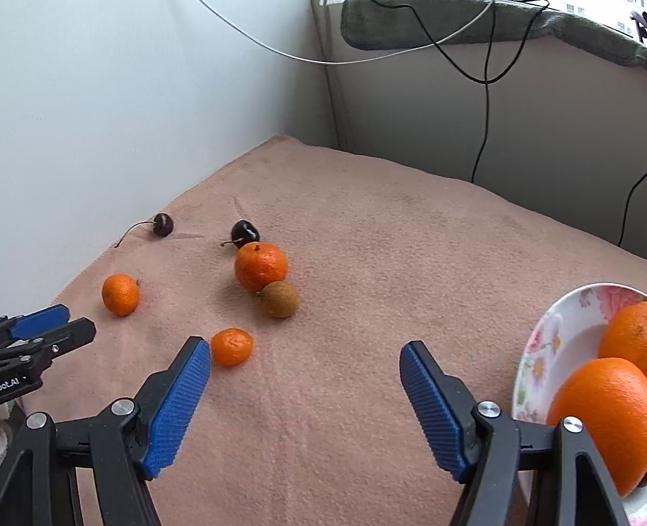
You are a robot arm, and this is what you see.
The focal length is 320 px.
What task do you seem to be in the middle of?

Gathering fruit onto a plate

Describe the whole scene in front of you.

A pinkish-beige cloth surface sits in a corner beside pale walls, with small orange fruits, dark cherries and a round brown fruit scattered on it. A white plate with a floral pattern holds larger oranges on the right. Black gripper fingers with blue ridged pads reach in from the bottom, and black and white cables hang along the back.

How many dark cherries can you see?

Two cherries

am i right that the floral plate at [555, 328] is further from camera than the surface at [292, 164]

No

